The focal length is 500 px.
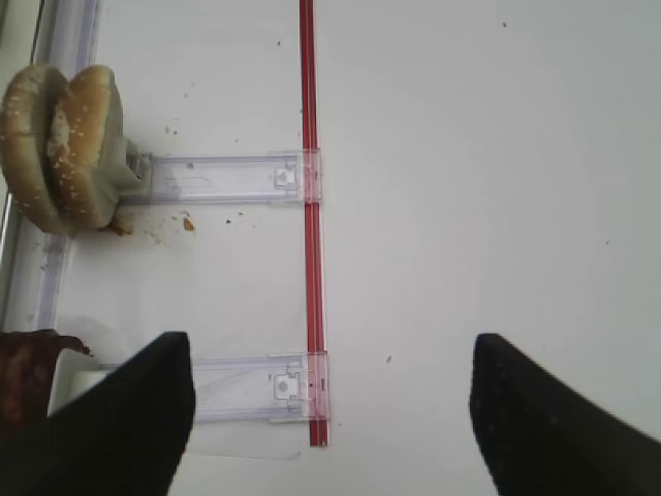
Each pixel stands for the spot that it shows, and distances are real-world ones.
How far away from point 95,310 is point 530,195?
294mm

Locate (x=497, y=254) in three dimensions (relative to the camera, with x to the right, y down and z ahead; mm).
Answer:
(108, 15, 334)

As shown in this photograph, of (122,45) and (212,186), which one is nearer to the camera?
(212,186)

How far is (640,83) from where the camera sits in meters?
0.382

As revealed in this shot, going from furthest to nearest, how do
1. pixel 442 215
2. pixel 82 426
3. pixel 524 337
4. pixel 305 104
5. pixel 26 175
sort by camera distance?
1. pixel 305 104
2. pixel 442 215
3. pixel 524 337
4. pixel 26 175
5. pixel 82 426

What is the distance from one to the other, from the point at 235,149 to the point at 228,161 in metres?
0.011

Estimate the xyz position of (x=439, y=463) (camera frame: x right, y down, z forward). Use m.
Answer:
(0.061, 0.132, 0.290)

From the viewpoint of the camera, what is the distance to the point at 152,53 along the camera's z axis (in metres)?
0.376

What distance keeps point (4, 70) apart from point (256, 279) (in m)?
0.242

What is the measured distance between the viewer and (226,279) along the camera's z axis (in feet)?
1.057

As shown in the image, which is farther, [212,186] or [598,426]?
[212,186]

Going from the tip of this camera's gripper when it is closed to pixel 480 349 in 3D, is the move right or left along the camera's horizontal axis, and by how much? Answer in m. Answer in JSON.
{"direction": "right", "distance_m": 0.033}

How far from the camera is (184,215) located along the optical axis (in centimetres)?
33.5

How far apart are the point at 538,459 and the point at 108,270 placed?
0.295 m

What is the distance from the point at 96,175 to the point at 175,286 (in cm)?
8.7

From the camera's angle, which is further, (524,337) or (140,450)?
(524,337)

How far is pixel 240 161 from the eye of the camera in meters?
0.350

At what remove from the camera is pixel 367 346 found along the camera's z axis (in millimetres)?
311

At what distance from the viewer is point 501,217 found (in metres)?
0.343

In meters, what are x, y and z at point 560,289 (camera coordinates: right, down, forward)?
(0.146, 0.037, 0.327)

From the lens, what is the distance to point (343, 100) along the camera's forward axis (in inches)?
14.52

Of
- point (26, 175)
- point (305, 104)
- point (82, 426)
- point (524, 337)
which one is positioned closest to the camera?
point (82, 426)

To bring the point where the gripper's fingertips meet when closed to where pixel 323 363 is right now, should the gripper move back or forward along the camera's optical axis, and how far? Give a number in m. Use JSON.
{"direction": "forward", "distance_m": 0.187}

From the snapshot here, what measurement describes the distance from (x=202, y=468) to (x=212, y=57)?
0.915ft

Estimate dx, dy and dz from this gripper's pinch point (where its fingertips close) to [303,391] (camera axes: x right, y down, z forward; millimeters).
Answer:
(-18, 61, 181)

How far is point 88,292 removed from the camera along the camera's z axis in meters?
0.316

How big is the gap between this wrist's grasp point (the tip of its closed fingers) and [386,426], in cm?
19.7
